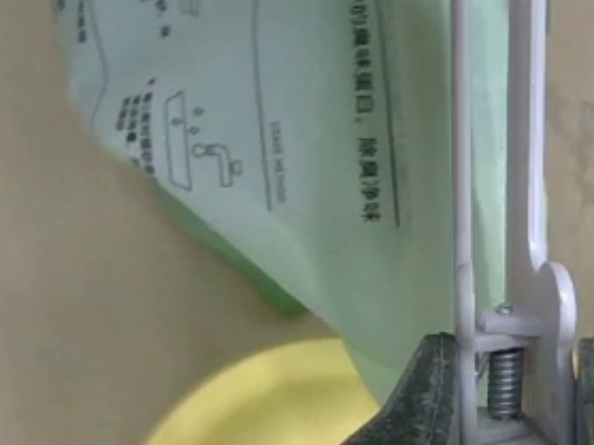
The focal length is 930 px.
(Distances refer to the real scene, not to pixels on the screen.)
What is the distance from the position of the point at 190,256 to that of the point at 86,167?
0.155ft

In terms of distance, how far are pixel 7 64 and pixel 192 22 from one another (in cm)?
11.5

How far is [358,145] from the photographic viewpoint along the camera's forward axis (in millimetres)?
234

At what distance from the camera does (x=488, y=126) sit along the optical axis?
0.549ft

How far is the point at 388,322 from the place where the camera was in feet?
0.737

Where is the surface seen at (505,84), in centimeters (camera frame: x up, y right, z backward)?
(2.5, 3.8, -16.7)

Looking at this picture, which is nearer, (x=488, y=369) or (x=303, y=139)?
(x=488, y=369)

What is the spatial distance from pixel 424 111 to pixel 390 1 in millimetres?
29

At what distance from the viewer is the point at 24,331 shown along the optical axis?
1.146 feet

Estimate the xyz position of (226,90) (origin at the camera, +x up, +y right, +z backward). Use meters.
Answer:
(0.033, -0.016, -0.242)

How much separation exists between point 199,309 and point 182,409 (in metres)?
0.087

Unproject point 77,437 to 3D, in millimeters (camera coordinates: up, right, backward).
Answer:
(-77, -75, -355)

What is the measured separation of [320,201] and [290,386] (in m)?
0.072

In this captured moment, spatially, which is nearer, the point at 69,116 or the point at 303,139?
the point at 303,139

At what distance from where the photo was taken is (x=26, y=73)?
347 millimetres

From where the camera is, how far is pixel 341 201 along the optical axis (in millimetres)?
236

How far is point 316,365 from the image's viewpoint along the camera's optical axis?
289 millimetres

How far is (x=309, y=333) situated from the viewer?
37.7 centimetres

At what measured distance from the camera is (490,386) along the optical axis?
0.443 feet

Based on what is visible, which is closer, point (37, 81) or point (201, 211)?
point (201, 211)

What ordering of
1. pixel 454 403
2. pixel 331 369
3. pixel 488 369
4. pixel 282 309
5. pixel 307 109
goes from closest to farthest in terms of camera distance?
pixel 454 403, pixel 488 369, pixel 307 109, pixel 331 369, pixel 282 309

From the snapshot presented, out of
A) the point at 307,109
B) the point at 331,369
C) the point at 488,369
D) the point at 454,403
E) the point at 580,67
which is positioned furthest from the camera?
the point at 580,67

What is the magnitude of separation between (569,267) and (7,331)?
0.228 meters
